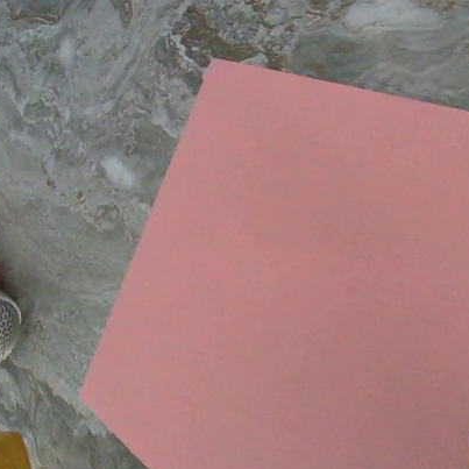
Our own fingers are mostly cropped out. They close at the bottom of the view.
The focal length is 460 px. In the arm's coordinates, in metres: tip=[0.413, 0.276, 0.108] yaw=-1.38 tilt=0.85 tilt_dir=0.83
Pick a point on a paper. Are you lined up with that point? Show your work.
Paper: at (372, 276)
Where the gripper would land if lowered vertically: (384, 415)
Gap right in the picture: about 0.001 m
Gap up in the picture: about 0.051 m
Picture right, in the arm's axes = (cos(yaw), sin(yaw)) = (cos(-1.38), sin(-1.38)) = (0.190, -0.982)
Picture up, in the arm's axes = (-sin(yaw), cos(yaw)) = (0.982, 0.190)
Move = gap right * picture right + gap up * picture up = 0.001 * (0.190, -0.982) + 0.051 * (0.982, 0.190) = (0.050, 0.009) m
New position = tip + move = (0.413, 0.276) + (0.050, 0.009) = (0.463, 0.285) m
Distance to move = sqrt(0.050^2 + 0.009^2) = 0.051 m
Lined up (within 0.02 m)? 0.051 >= 0.02, so no
